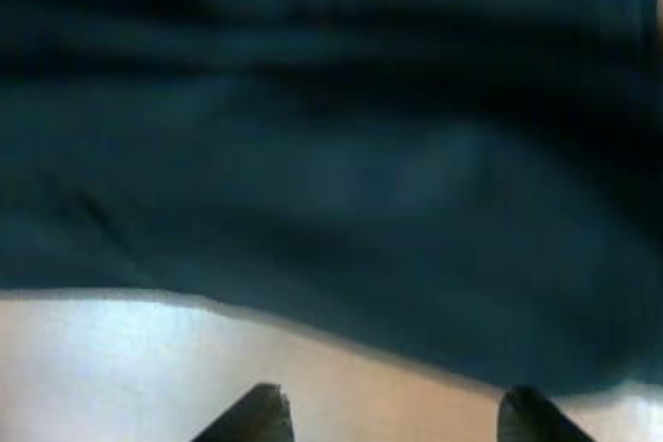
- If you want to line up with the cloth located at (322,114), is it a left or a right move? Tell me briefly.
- Compared with the jaws, the cloth located at (322,114) is off to the left.
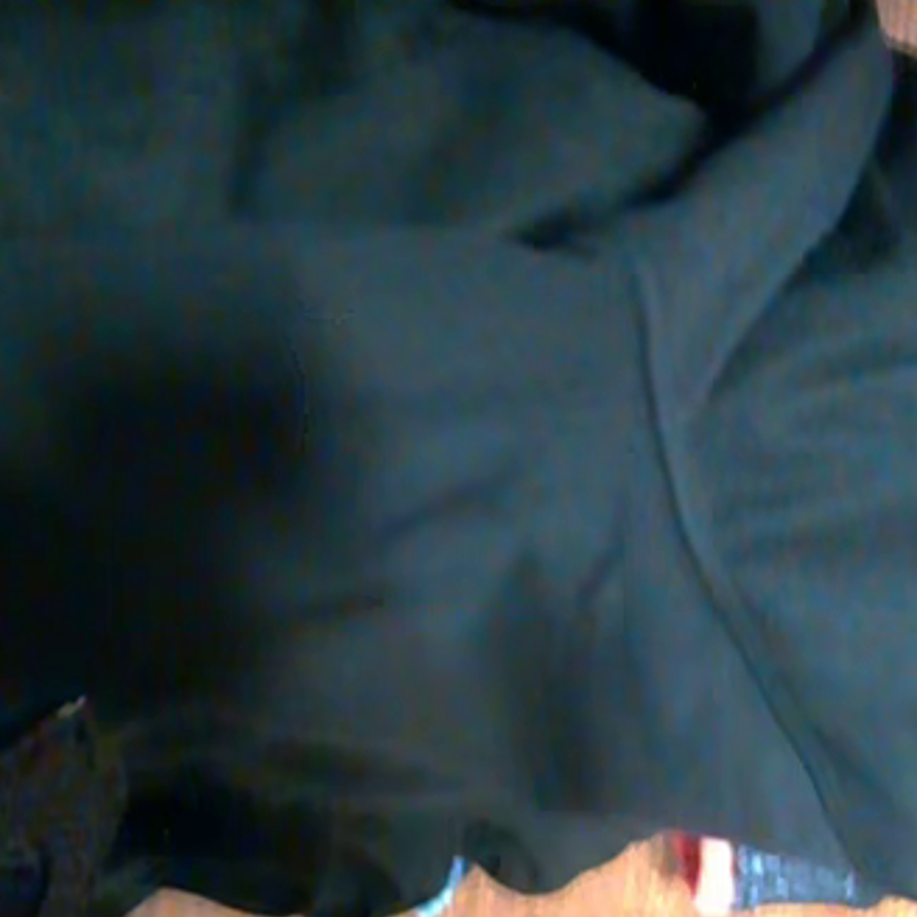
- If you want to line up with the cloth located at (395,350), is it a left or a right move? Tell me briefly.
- Compared with the jaws, the cloth located at (395,350) is off to the left.
